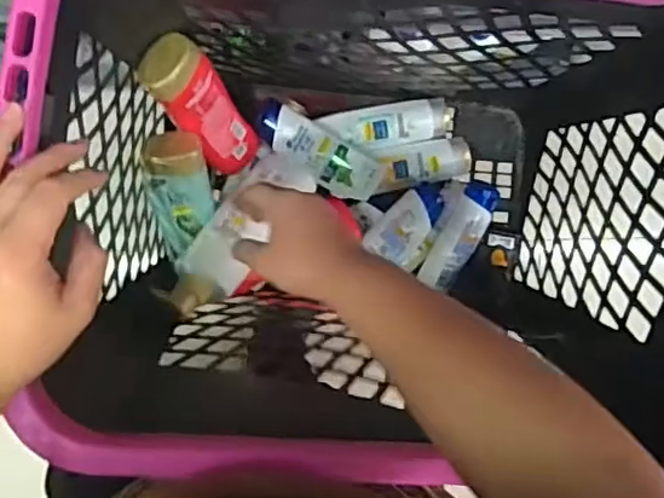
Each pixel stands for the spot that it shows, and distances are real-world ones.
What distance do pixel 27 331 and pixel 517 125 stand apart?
70.4 cm

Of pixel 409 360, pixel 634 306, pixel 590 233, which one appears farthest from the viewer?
pixel 590 233

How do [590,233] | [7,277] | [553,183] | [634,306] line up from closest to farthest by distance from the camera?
1. [7,277]
2. [634,306]
3. [590,233]
4. [553,183]

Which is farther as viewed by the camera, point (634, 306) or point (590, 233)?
point (590, 233)

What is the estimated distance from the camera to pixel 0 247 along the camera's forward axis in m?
0.419

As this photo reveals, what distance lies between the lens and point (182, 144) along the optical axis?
74.6cm

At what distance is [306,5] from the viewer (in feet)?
2.487

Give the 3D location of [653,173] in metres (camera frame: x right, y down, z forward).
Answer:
(0.305, -0.072, 0.668)

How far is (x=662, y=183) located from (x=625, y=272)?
0.102 meters

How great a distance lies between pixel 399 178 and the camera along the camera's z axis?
2.937 ft

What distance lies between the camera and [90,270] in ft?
1.528

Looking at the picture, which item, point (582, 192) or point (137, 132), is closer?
point (137, 132)

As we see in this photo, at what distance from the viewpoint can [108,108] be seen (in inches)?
24.39

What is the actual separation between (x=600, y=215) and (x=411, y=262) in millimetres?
243

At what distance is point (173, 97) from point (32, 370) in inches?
13.55

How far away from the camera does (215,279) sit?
755 millimetres

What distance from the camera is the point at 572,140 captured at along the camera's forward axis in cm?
81.4

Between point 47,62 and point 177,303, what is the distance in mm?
338

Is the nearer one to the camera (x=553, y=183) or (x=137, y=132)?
(x=137, y=132)

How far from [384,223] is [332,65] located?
8.14 inches

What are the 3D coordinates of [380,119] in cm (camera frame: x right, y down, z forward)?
(6.0, -16.2, 88.2)

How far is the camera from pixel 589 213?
780 mm

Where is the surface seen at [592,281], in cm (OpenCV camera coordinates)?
(28.1, 3.4, 76.8)
